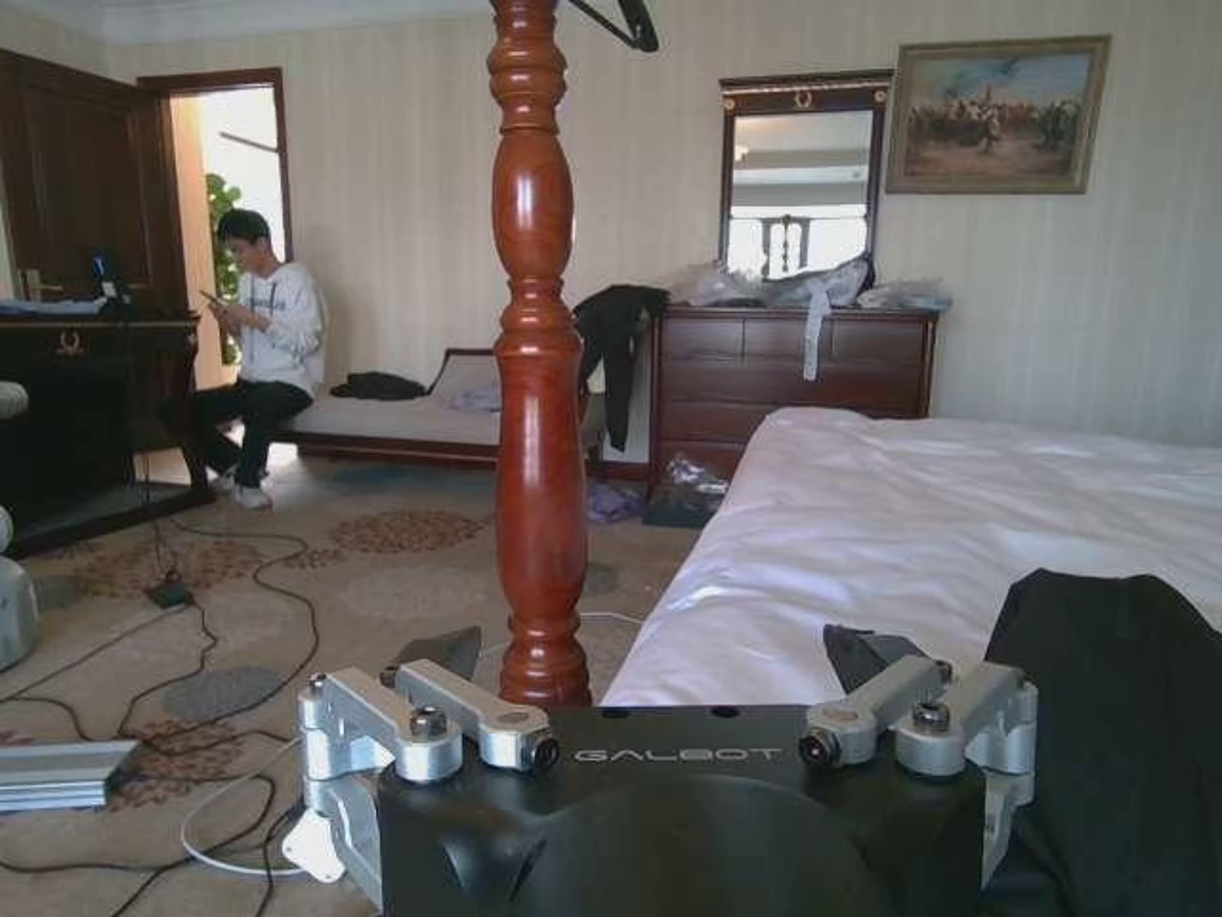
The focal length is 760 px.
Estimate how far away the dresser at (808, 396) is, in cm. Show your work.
Physical span ≈ 113.5 cm
Edges: (653, 396), (928, 396)
Span in the image = 928 - 653 = 275 px
Depth = focal length · physical span / span in the image = 760 · 113.5 / 275 = 313.7 cm
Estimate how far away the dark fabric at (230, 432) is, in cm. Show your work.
Physical span ≈ 45.2 cm
Edges: (210, 465), (262, 383)
Span in the image = √((262 - 210)² + (465 - 383)²) = 97 px
Depth = focal length · physical span / span in the image = 760 · 45.2 / 97 = 354.1 cm
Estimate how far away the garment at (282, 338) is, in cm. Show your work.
Physical span ≈ 51.2 cm
Edges: (282, 264), (282, 381)
Span in the image = 381 - 264 = 117 px
Depth = focal length · physical span / span in the image = 760 · 51.2 / 117 = 332.6 cm
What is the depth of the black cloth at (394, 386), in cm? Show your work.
Physical span ≈ 42.6 cm
Edges: (345, 382), (427, 390)
Span in the image = √((427 - 345)² + (390 - 382)²) = 82 px
Depth = focal length · physical span / span in the image = 760 · 42.6 / 82 = 394.8 cm
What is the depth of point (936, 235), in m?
3.33
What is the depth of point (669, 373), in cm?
330.4
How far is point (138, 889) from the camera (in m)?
1.12
